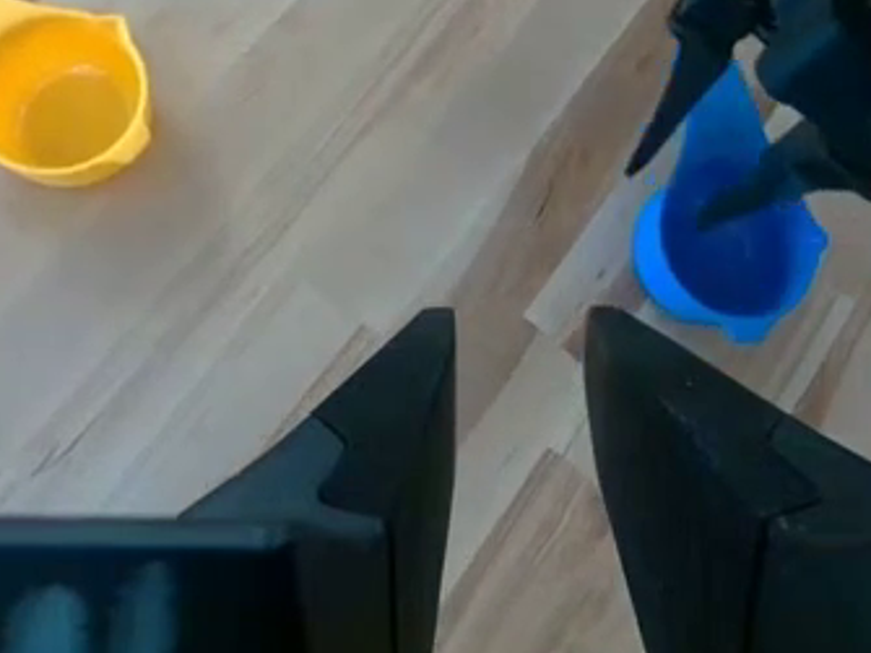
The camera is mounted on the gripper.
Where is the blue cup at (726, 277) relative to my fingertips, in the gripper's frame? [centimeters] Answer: 11.3 right, 10.6 down, 25.0 forward
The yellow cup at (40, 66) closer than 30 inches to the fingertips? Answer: yes
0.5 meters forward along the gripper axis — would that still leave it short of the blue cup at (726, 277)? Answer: no
